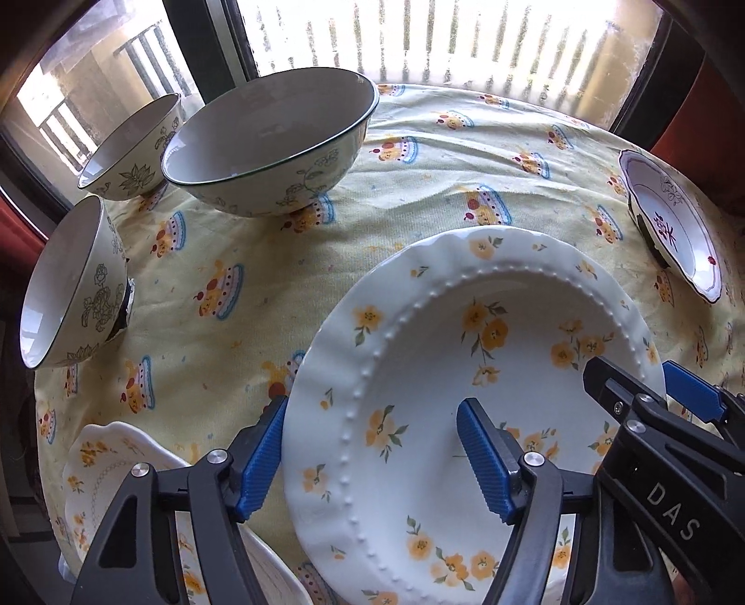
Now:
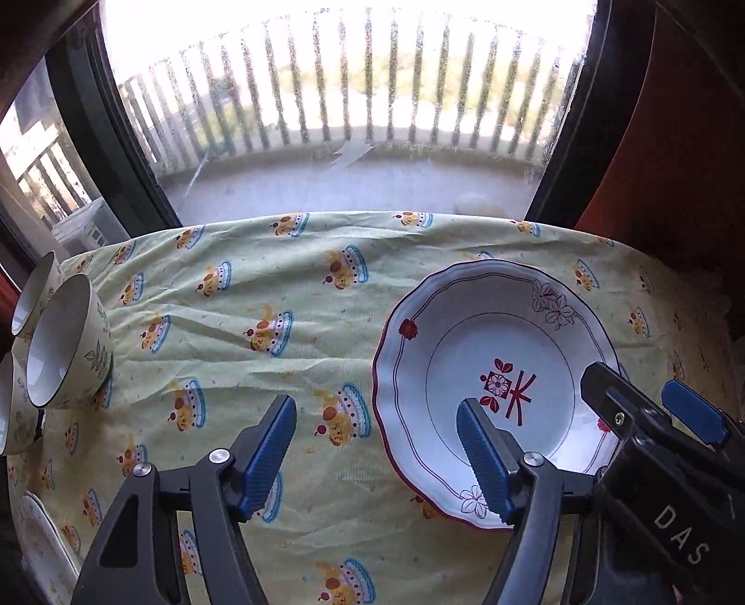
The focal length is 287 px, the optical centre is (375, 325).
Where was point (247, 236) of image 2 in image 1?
[461, 98]
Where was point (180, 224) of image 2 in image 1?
hidden
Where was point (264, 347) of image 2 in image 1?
[535, 171]
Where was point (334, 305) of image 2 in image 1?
[564, 157]
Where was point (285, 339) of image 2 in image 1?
[547, 169]
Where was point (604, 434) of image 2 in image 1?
[713, 266]
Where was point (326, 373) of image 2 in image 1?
[585, 196]
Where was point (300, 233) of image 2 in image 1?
[508, 107]
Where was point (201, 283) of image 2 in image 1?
[440, 119]
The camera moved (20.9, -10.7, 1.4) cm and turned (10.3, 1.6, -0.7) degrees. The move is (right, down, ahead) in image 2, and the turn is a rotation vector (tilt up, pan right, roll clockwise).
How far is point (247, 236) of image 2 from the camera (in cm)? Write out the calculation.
Match in image 1: (461, 98)
Lens distortion: too large to triangulate
Depth ≈ 24.8 cm
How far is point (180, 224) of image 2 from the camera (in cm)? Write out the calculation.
Match in image 1: hidden, so can't triangulate
Depth ≈ 48.6 cm
